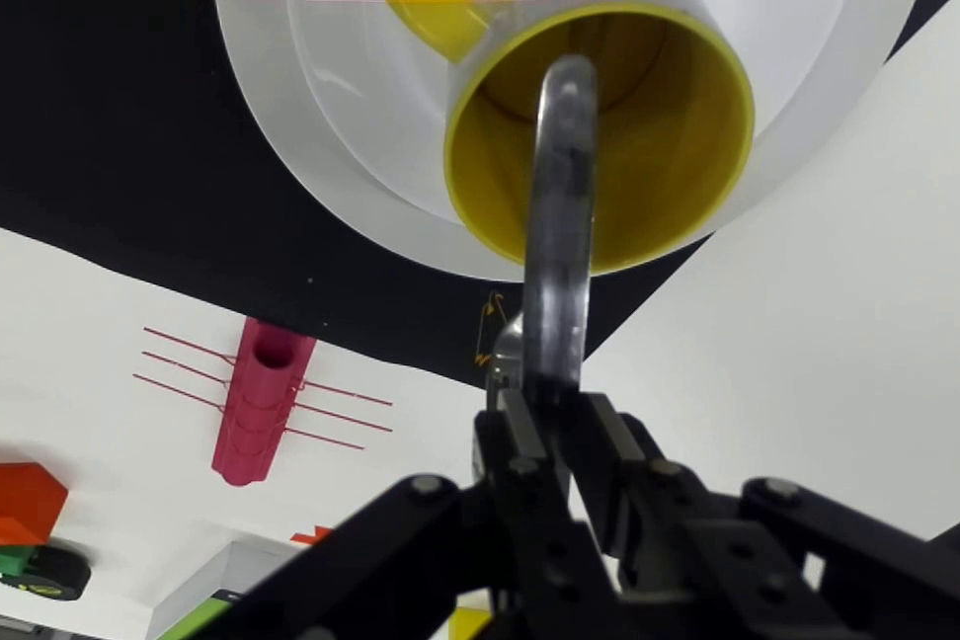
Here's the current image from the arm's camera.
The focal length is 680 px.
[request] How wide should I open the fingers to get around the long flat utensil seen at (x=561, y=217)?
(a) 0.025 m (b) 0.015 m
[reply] b
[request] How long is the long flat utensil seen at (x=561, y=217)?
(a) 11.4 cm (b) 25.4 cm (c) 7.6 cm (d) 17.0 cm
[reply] c
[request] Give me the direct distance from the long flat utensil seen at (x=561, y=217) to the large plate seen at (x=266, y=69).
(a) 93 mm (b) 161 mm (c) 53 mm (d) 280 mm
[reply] b
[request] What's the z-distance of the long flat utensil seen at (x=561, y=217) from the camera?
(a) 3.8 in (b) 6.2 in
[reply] b
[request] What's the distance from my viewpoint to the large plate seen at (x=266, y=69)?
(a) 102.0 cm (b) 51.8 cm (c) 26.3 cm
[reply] c
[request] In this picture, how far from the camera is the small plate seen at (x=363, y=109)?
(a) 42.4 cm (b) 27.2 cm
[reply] b
